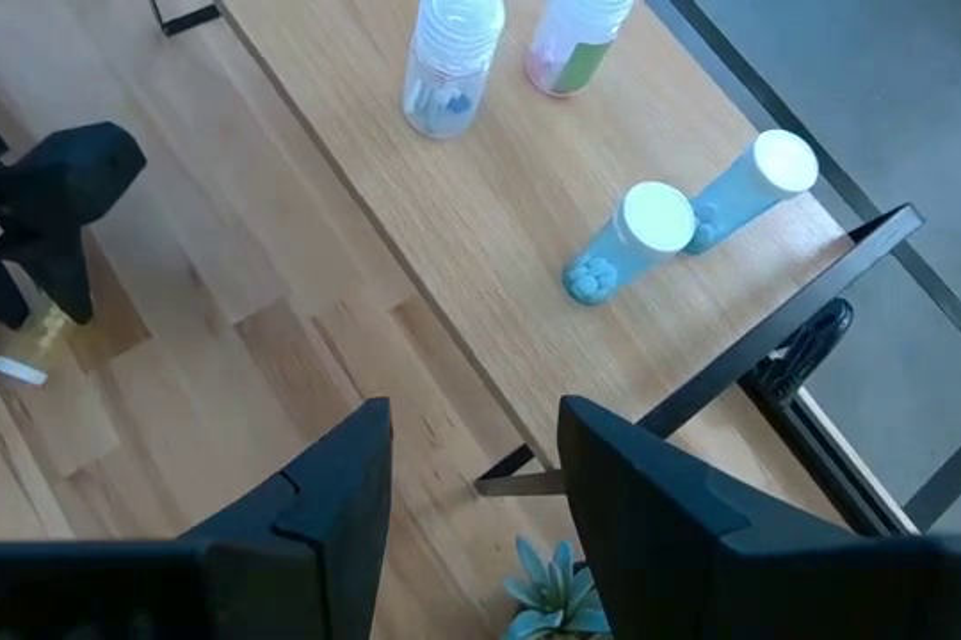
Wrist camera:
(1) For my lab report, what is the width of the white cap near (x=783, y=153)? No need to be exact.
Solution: 3 cm or so.
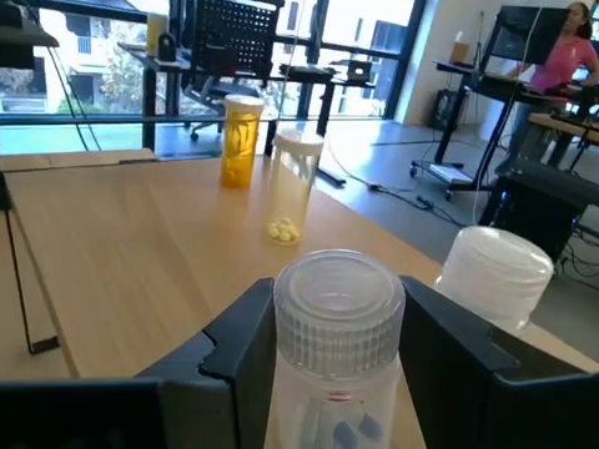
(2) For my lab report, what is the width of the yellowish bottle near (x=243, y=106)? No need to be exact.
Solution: 2 cm or so.
